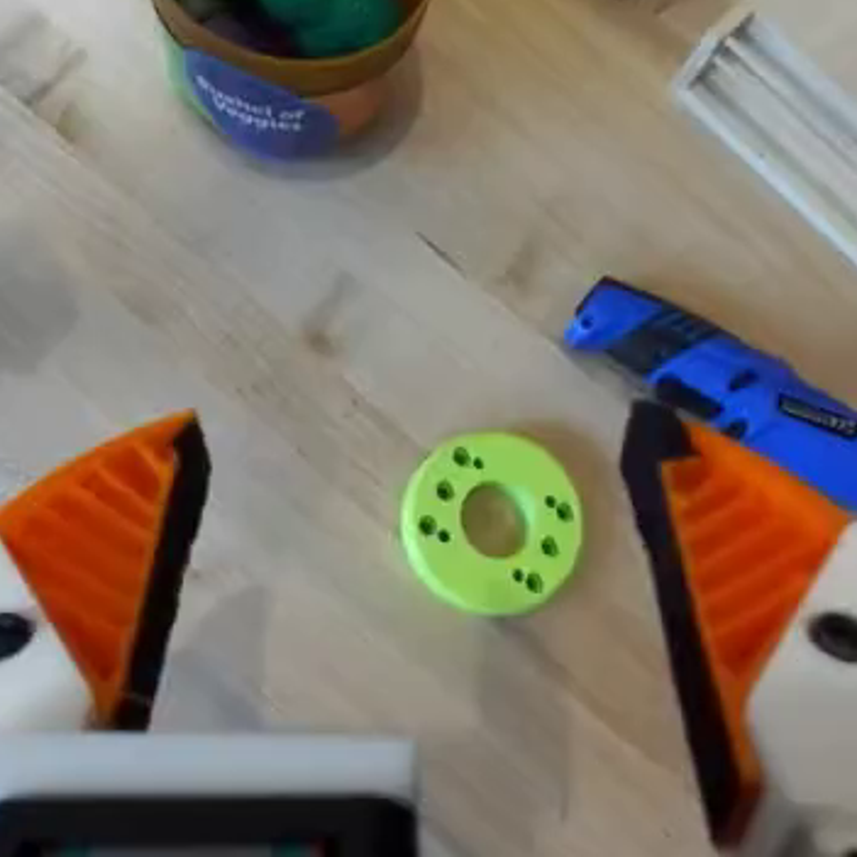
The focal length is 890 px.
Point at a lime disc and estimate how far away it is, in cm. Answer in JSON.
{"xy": [491, 521], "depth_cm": 44.0}
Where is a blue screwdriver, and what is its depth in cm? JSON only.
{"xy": [753, 401], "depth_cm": 45.1}
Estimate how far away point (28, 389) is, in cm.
42.5
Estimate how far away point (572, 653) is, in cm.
43.5
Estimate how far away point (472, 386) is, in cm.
46.7
